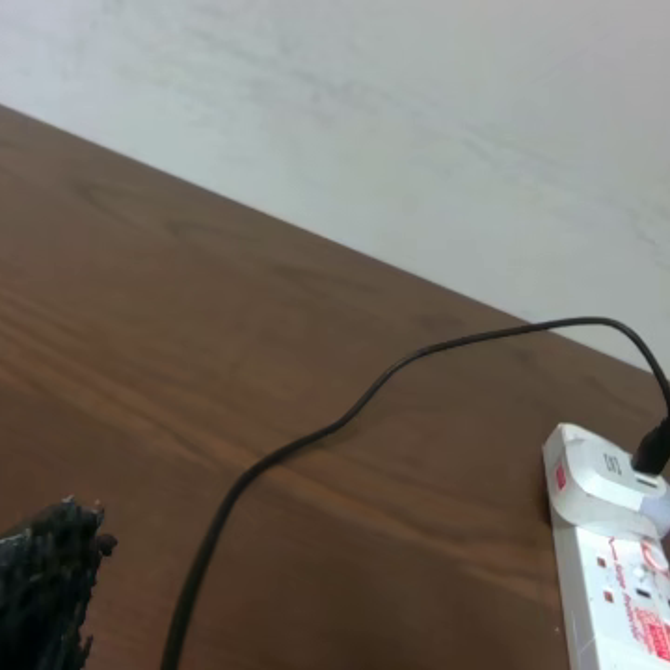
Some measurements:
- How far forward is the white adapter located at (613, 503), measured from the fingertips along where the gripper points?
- 19.8cm
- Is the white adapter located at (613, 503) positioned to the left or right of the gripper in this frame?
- Right
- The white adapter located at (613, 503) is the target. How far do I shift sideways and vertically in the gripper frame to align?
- 12.9cm right and 15.8cm down
